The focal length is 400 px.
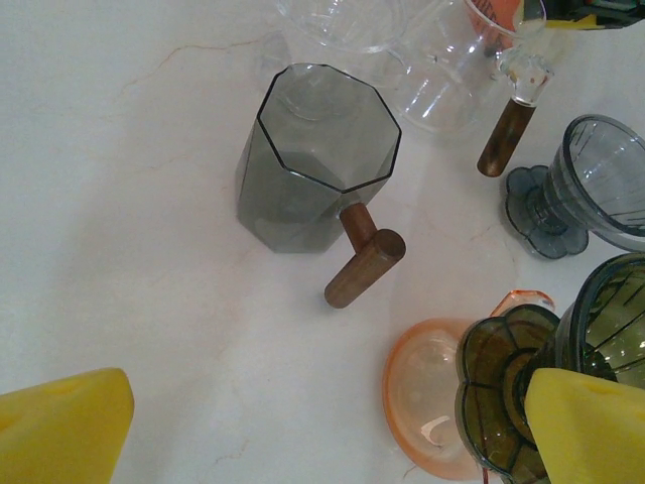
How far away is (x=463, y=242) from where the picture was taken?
337mm

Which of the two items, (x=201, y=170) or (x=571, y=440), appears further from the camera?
(x=201, y=170)

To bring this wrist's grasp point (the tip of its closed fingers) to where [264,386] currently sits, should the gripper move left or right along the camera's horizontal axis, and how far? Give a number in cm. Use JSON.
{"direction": "left", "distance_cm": 3.8}

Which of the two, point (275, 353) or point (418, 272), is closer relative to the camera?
point (275, 353)

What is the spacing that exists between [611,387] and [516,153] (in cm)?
36.4

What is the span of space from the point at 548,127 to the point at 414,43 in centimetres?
17.1

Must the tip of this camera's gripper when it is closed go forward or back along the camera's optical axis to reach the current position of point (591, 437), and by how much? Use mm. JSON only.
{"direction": "back", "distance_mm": 21}

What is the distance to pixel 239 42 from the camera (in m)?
0.340

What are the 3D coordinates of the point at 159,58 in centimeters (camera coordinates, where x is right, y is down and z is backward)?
(-12.9, -14.4, -31.1)

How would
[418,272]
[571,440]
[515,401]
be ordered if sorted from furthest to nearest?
1. [418,272]
2. [515,401]
3. [571,440]

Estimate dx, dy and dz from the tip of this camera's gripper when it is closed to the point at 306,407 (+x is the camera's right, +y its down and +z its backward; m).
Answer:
(-0.012, 0.072, -0.160)

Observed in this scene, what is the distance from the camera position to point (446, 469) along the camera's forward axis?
0.858 feet

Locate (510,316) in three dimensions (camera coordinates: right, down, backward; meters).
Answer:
(0.102, 0.041, -0.215)

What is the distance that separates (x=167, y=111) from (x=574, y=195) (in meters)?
0.311

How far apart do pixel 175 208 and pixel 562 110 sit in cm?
43.0

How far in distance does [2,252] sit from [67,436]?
21.6 cm

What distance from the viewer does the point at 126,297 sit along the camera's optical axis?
0.801 feet

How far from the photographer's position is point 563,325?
5.79 inches

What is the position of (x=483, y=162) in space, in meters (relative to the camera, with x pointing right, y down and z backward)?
(0.132, -0.064, -0.324)

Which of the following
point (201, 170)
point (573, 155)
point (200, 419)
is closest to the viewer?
point (200, 419)

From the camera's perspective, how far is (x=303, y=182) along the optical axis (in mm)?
205

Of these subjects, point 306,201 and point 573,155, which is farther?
point 573,155

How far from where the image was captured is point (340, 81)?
0.758 ft

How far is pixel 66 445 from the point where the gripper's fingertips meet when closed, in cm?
5.3

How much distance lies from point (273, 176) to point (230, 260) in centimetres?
8.5

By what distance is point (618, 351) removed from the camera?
0.183 metres

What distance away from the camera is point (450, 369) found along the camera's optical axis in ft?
0.946
